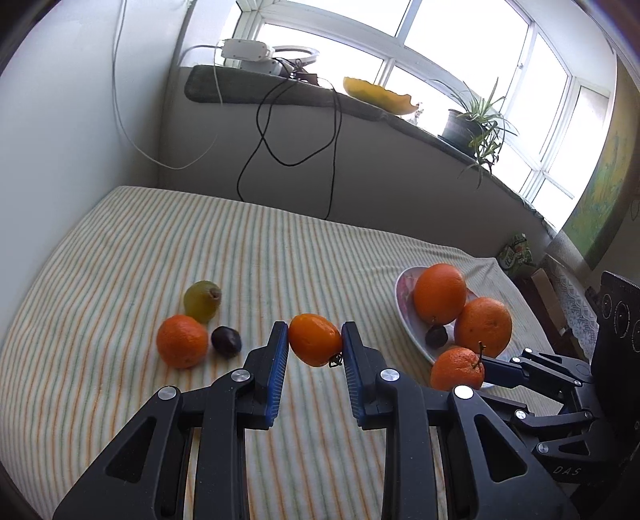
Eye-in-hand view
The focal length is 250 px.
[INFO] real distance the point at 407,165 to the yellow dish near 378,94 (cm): 18.9
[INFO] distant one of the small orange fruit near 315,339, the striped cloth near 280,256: striped cloth
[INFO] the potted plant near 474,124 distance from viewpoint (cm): 46.1
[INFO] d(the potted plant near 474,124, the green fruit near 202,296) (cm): 69.7
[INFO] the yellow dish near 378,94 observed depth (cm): 44.6
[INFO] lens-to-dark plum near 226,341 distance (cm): 16.8
